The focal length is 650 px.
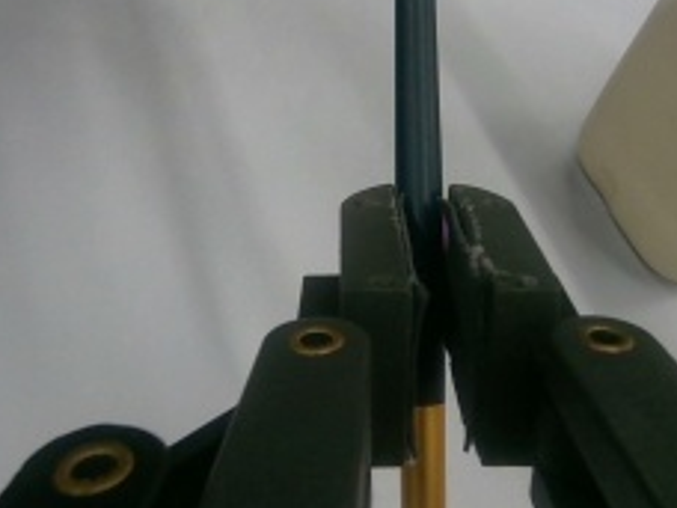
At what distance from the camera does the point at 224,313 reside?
0.211 m

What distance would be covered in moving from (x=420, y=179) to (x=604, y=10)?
260 millimetres

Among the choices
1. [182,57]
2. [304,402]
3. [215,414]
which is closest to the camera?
[304,402]

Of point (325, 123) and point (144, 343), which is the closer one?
point (144, 343)

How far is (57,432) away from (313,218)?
0.348 feet

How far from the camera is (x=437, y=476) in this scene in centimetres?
10.3

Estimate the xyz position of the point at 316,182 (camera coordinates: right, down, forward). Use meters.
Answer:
(-0.008, -0.027, 0.243)

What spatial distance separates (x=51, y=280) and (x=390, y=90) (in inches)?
5.91

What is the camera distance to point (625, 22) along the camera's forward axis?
1.031ft

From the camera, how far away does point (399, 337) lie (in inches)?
3.26

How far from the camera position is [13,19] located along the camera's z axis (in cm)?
26.7

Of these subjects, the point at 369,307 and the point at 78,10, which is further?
the point at 78,10

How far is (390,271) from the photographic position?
86 mm

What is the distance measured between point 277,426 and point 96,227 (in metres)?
0.178

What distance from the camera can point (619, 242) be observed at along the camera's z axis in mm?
244

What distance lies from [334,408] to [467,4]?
28.4 cm

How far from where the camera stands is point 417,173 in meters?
0.115

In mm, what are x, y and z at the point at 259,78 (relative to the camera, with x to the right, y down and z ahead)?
(-32, -71, 266)

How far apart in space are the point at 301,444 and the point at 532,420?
3.7 cm

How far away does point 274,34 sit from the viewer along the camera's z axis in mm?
281

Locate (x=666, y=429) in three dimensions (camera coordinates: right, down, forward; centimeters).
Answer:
(3.2, 1.7, 6.0)

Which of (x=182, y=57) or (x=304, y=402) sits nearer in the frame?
(x=304, y=402)

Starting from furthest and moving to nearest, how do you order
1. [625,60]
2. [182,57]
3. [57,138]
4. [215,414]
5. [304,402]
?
[182,57] → [57,138] → [625,60] → [215,414] → [304,402]
